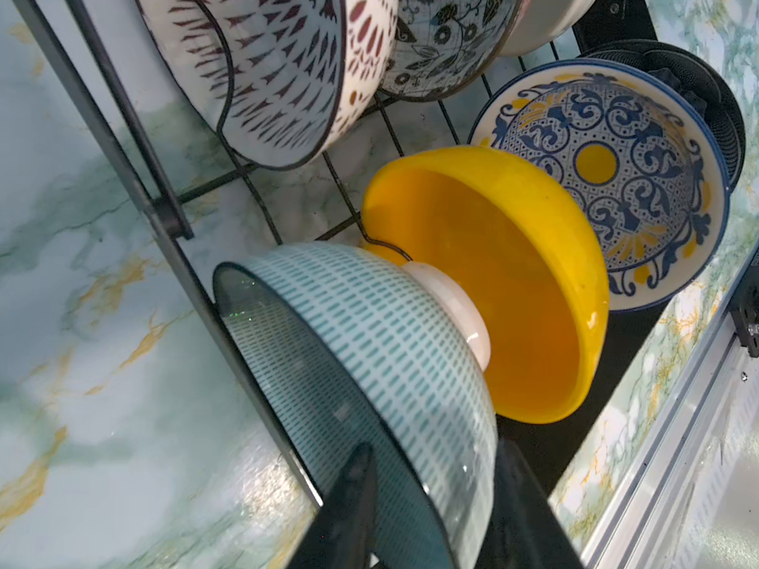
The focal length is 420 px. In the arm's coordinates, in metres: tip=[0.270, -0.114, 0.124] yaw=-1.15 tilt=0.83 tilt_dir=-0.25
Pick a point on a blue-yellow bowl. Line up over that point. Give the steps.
Blue-yellow bowl: at (644, 181)
Where the gripper would land: (427, 466)
Error right in the picture ≈ 0.162 m
Error up in the picture ≈ 0.093 m
Picture right, in the arm's axes = (cos(yaw), sin(yaw)) = (cos(-1.15), sin(-1.15)) = (0.408, -0.913)
Picture up, in the arm's axes = (-sin(yaw), cos(yaw)) = (0.913, 0.408)
Move = error right × picture right + error up × picture up = 0.162 × (0.408, -0.913) + 0.093 × (0.913, 0.408) = (0.151, -0.110) m
New position = tip + move = (0.270, -0.114) + (0.151, -0.110) = (0.421, -0.224) m
Distance to move = √(0.151² + (-0.110)²) = 0.187 m
Lined up to begin with (within 0.02 m)? 0.187 ≥ 0.02, so no
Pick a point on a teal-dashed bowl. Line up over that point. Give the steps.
Teal-dashed bowl: at (361, 342)
Where the gripper would land: (427, 466)
Error right in the picture ≈ -0.012 m
Error up in the picture ≈ 0.026 m
Picture right, in the arm's axes = (cos(yaw), sin(yaw)) = (cos(-1.15), sin(-1.15)) = (0.408, -0.913)
Picture up, in the arm's axes = (-sin(yaw), cos(yaw)) = (0.913, 0.408)
Move = error right × picture right + error up × picture up = -0.012 × (0.408, -0.913) + 0.026 × (0.913, 0.408) = (0.019, 0.022) m
New position = tip + move = (0.270, -0.114) + (0.019, 0.022) = (0.289, -0.092) m
Distance to move = √(0.019² + 0.022²) = 0.029 m
Lined up to begin with (within 0.02 m)? 0.029 ≥ 0.02, so no
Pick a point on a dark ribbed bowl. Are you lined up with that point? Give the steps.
Dark ribbed bowl: at (716, 91)
Where the gripper would land: (427, 466)
Error right in the picture ≈ 0.175 m
Error up in the picture ≈ 0.131 m
Picture right, in the arm's axes = (cos(yaw), sin(yaw)) = (cos(-1.15), sin(-1.15)) = (0.408, -0.913)
Picture up, in the arm's axes = (-sin(yaw), cos(yaw)) = (0.913, 0.408)
Move = error right × picture right + error up × picture up = 0.175 × (0.408, -0.913) + 0.131 × (0.913, 0.408) = (0.191, -0.106) m
New position = tip + move = (0.270, -0.114) + (0.191, -0.106) = (0.461, -0.220) m
Distance to move = √(0.191² + (-0.106)²) = 0.218 m
Lined up (within 0.02 m)? 0.218 ≥ 0.02, so no
